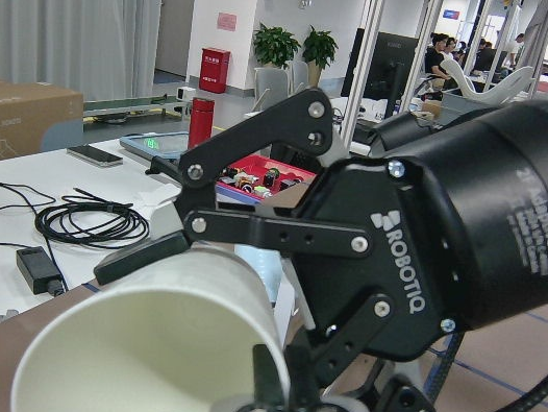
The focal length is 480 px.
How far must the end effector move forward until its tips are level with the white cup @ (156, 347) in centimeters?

4.6cm.

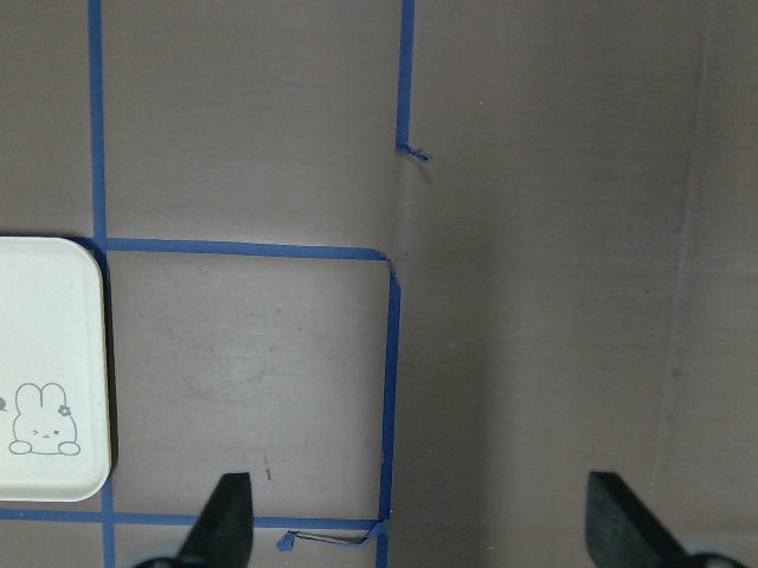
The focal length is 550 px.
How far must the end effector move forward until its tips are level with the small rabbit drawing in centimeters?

29.1cm.

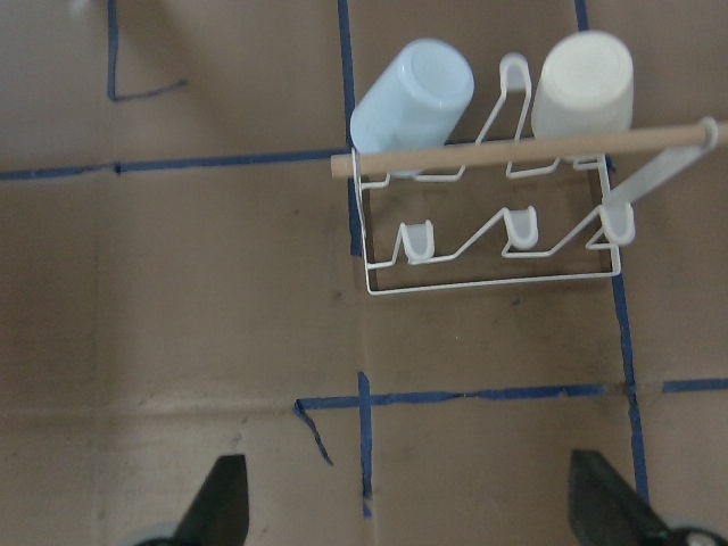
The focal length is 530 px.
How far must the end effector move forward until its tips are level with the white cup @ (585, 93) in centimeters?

21.5cm.

